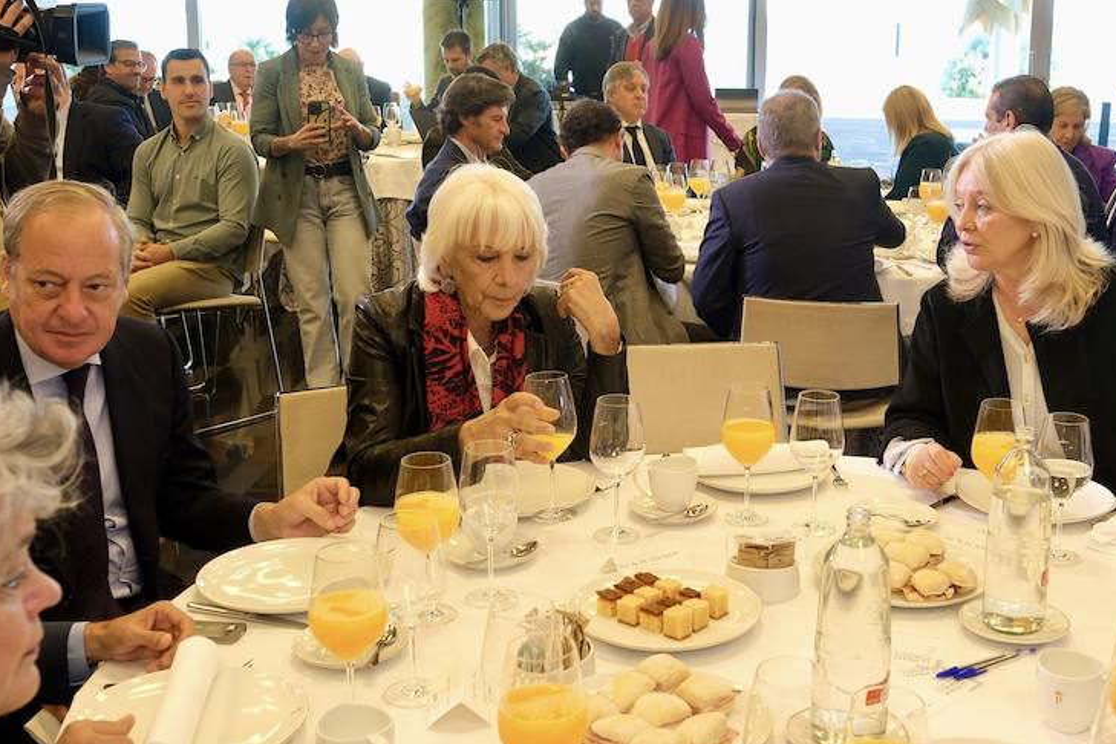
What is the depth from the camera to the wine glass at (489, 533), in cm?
203.3
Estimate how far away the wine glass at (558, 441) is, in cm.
237.7
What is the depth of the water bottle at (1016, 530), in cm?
191.5
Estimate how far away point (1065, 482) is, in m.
2.266
